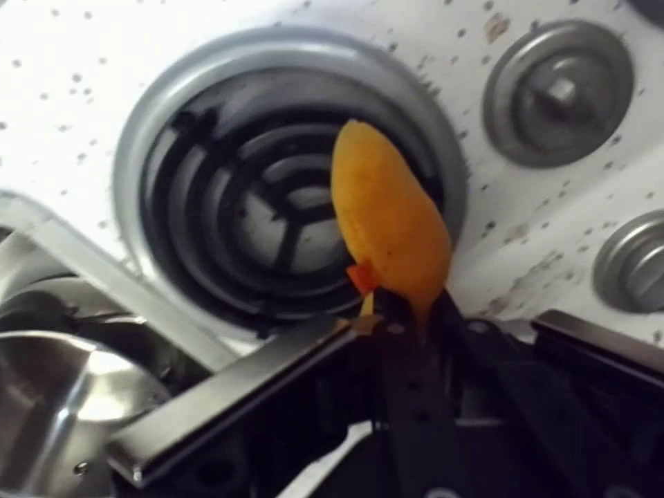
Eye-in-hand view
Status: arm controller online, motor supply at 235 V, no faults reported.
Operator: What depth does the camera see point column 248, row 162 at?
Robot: 0.19 m
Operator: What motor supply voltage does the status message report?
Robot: The reported motor supply voltage is 235 V.
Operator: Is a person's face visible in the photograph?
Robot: No, it is not.
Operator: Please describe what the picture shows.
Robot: A dark gripper holds an orange, elongated object above a round black coil burner on a speckled white surface, with round grey knobs to the right and shiny metal items at the lower left.
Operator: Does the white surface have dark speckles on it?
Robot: Yes, the white surface is marked with dark speckles.
